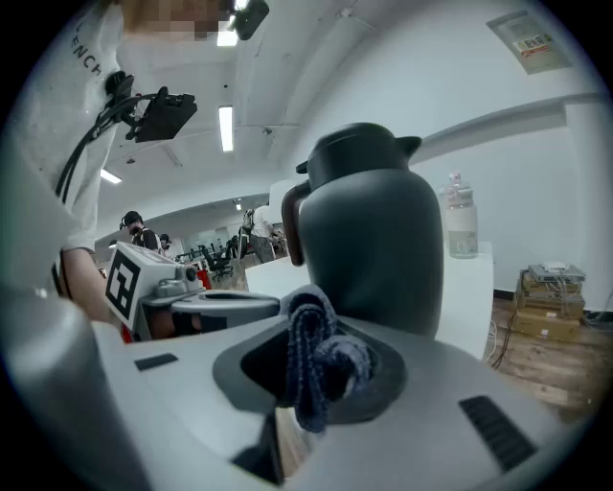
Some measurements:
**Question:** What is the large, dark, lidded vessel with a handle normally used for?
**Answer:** It is normally used for holding and pouring drinks.

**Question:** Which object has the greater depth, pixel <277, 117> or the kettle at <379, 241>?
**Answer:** pixel <277, 117>

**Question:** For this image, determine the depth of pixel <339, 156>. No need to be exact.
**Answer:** 4 inches

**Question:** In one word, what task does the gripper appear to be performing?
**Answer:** Wiping

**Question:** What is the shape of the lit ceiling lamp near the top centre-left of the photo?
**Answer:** The lit ceiling lamp is a long, narrow rectangle.

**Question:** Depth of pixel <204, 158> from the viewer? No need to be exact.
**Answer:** 116 inches

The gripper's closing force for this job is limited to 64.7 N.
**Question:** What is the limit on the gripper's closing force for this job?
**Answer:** The gripper's closing force is limited to 64.7 N.

